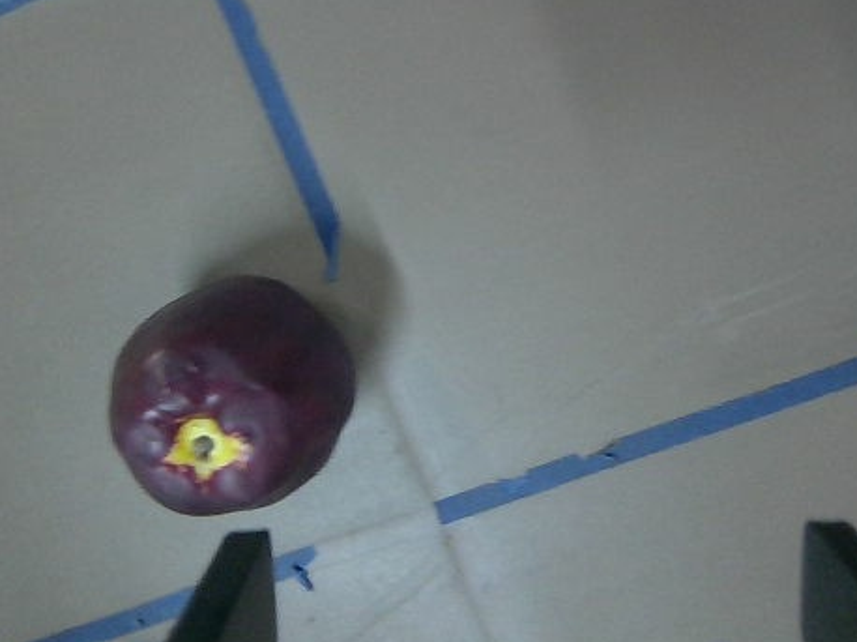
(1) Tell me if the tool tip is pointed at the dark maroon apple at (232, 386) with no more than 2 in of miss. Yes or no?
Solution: no
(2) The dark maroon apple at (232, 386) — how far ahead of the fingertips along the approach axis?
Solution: approx. 0.099 m
